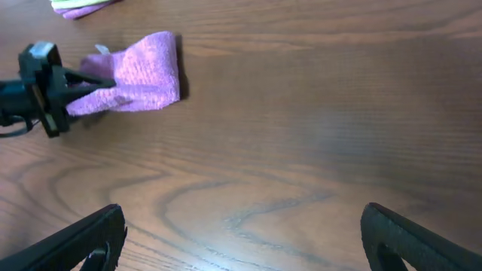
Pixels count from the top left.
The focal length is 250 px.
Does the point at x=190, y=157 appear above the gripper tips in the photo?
Yes.
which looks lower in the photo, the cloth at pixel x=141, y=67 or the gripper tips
The gripper tips.
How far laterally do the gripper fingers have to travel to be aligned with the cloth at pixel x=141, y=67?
Left: 14.4 centimeters.
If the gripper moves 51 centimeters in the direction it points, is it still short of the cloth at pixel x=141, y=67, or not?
No.
